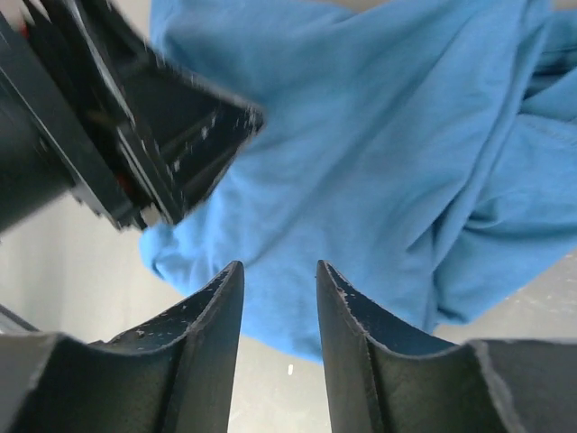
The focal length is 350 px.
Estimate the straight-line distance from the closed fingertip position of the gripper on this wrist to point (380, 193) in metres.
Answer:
0.077

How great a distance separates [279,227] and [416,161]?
90 millimetres

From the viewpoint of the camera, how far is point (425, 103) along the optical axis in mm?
170

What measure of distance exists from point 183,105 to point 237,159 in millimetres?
74

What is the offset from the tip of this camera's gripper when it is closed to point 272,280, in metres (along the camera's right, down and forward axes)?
(-0.006, 0.018, 0.074)

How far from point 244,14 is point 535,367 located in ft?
0.645

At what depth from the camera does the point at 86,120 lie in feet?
0.424

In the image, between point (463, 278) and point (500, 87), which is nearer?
point (500, 87)

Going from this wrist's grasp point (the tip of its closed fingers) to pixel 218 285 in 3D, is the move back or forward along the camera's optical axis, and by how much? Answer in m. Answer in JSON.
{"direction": "back", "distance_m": 0.038}

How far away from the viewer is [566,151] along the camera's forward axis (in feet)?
0.525

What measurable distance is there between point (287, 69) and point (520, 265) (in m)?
0.159

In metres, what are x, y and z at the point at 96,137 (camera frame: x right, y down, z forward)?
(-0.074, -0.031, 0.134)

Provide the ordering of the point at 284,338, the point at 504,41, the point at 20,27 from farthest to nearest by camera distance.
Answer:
1. the point at 284,338
2. the point at 504,41
3. the point at 20,27

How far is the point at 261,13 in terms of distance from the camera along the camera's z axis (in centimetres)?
17.8

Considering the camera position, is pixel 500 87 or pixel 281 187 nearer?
pixel 500 87

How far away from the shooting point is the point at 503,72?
15.5cm

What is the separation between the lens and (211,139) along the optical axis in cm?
17.3

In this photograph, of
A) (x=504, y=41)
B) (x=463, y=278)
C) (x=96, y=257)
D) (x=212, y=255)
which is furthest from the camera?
(x=96, y=257)

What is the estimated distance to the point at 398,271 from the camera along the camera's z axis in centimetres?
19.1

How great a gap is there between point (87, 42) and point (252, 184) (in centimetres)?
12.9

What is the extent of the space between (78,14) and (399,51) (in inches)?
5.38

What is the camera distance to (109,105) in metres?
0.127

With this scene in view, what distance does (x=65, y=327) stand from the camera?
0.380m

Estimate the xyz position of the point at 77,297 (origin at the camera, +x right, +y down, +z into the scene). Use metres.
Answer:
(-0.217, 0.080, 0.361)

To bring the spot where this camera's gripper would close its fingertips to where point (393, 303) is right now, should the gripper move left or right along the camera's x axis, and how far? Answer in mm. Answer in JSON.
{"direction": "right", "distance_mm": 61}

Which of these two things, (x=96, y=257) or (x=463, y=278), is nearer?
(x=463, y=278)

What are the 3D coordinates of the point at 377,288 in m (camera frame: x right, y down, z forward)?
(0.049, 0.038, 0.195)
